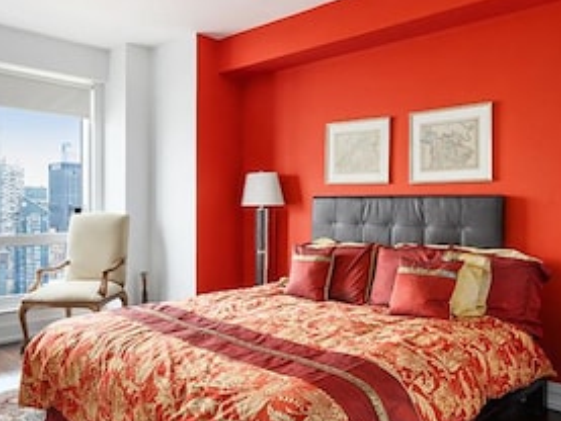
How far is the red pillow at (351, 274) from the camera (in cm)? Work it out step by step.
Endpoints: (355, 243), (347, 303)
True size ≈ 39.1 cm
Size in pixels = √((355 − 347)² + (303 − 243)²) = 61 px
Focal length ≈ 550 px
Distance = focal length × true size ÷ size in pixels = 550 × 39.1 ÷ 61 = 352.5 cm
